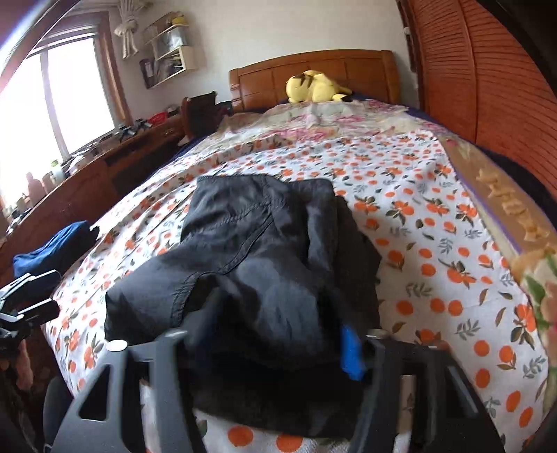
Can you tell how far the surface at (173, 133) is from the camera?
It's roughly 1530 mm from the lens.

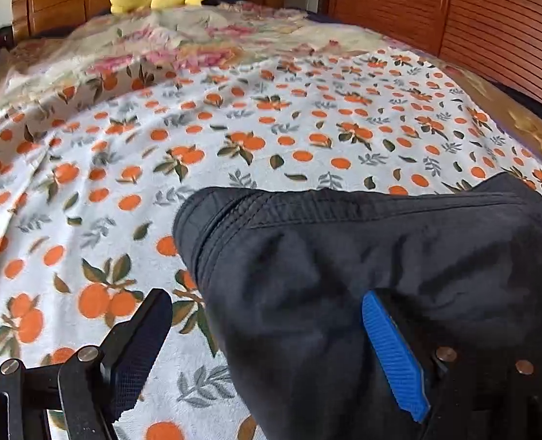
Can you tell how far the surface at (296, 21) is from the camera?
It's roughly 947 mm from the lens.

